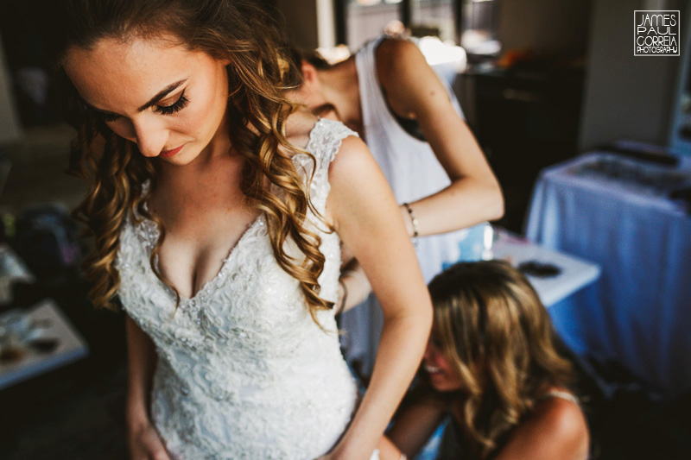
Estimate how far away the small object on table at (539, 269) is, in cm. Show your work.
Opposite edges: (517, 266), (561, 273)
Physical span: about 19.9 cm
Span in pixels = sqrt((561 - 517)^2 + (273 - 266)^2) = 45 px
Focal length: about 580 px
Distance = focal length * physical span / span in pixels = 580 * 19.9 / 45 = 256.5 cm
